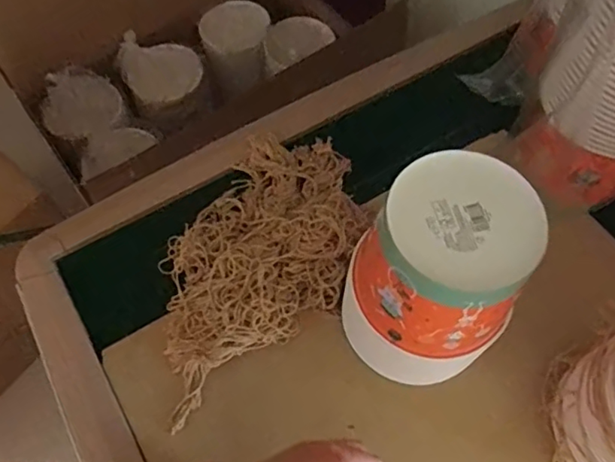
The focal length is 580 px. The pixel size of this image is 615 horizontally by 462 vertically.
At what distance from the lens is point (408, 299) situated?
0.478m

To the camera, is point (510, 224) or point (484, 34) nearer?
point (510, 224)

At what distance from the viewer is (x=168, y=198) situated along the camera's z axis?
738mm

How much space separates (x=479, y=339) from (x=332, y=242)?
0.191 meters

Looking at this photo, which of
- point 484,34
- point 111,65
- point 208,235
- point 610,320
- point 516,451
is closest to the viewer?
point 610,320

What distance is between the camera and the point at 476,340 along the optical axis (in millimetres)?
529

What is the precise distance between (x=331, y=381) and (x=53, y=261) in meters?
0.367

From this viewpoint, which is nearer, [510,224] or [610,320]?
[510,224]

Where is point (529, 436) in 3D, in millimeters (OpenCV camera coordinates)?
(227, 210, 589)

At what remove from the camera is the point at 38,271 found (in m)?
0.700

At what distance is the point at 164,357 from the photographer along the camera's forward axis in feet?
2.092

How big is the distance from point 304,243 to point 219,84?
0.763m

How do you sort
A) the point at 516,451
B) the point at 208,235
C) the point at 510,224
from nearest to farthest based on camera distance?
1. the point at 510,224
2. the point at 516,451
3. the point at 208,235

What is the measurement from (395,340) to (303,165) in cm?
29.7

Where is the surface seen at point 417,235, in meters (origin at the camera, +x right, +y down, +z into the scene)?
(0.089, 0.003, 0.464)

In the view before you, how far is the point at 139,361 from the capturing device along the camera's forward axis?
637 mm

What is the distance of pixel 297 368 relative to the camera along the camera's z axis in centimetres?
63.4

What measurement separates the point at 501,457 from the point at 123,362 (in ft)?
1.354

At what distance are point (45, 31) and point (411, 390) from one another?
45.17 inches

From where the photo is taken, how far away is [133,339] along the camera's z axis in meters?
0.648

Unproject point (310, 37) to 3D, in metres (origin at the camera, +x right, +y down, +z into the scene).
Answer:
(0.008, -0.439, 1.311)

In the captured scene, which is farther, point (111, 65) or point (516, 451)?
point (111, 65)

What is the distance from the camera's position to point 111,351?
64.3 centimetres
